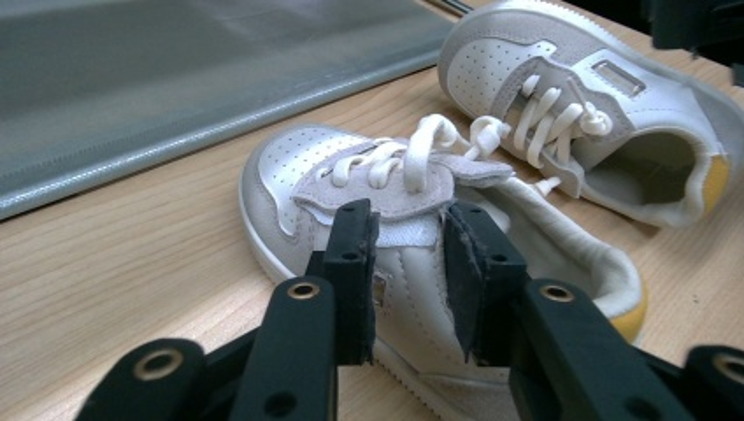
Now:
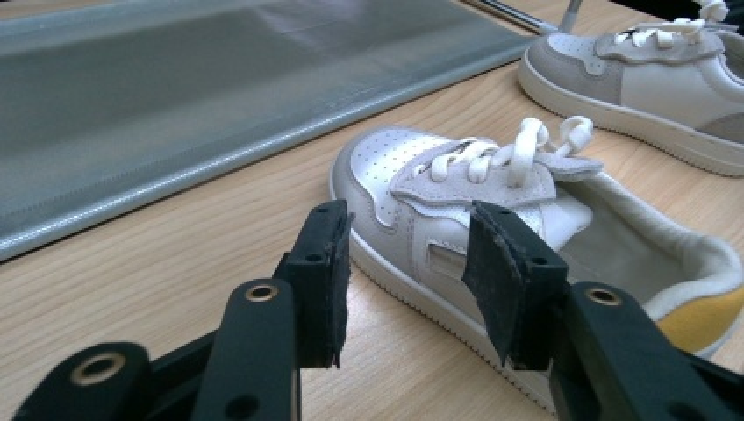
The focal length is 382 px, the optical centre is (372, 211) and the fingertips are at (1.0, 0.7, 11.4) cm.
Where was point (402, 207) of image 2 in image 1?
[304, 215]
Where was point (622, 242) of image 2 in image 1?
[539, 252]
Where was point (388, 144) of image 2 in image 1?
[302, 144]
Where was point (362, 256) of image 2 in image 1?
[268, 267]
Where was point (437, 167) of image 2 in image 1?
[339, 170]
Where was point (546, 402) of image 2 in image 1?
[450, 418]
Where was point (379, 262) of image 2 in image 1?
[284, 273]
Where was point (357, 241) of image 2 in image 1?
[262, 250]
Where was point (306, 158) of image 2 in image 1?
[226, 158]
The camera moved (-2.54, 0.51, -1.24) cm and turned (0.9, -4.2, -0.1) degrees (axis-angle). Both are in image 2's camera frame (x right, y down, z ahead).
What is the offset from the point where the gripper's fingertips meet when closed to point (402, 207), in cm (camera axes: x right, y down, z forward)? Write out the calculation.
Match in image 1: (304, 215)
Lens distortion: small
Without the rotation = (304, 215) rotated by (-0.9, 4.2, 0.1) degrees = (333, 221)
Parallax in x = 333 − 402 = -69 px
Pixels from centre = 333 − 372 = -39 px
Depth = (focal length × move right − pixels from centre × move ahead) / parallax = (382 × (-2.54) − (-39) × (-1.24)) / (-69) = (-970.28 − 48.36) / (-69) = -1018.64 / (-69) = 14.8 cm
Right of the camera = (x − centre x) × depth / focal length = (402 − 372) × 14.8 / 382 = 1.2 cm
Down from the camera = (y − centre y) × depth / focal length = (207 − 211) × 14.8 / 382 = -0.2 cm
From the fingertips = (right, down, depth) − fingertips = (1.2, -0.2, 14.8) − (1.0, 0.7, 11.4) = (0.2, -0.9, 3.4) cm
Between the fingers? no
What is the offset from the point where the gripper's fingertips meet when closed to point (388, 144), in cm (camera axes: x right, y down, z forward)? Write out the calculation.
Match in image 1: (302, 144)
Lens distortion: small
Without the rotation = (302, 144) rotated by (-0.9, 4.2, 0.1) degrees = (331, 151)
Parallax in x = 331 − 388 = -57 px
Pixels from centre = 331 − 372 = -41 px
Depth = (focal length × move right − pixels from centre × move ahead) / parallax = (382 × (-2.54) − (-41) × (-1.24)) / (-57) = (-970.28 − 50.84) / (-57) = -1021.12 / (-57) = 17.9 cm
Right of the camera = (x − centre x) × depth / focal length = (388 − 372) × 17.9 / 382 = 0.7 cm
Down from the camera = (y − centre y) × depth / focal length = (144 − 211) × 17.9 / 382 = -3.1 cm
From the fingertips = (right, down, depth) − fingertips = (0.7, -3.1, 17.9) − (1.0, 0.7, 11.4) = (-0.3, -3.8, 6.5) cm
Between the fingers? no
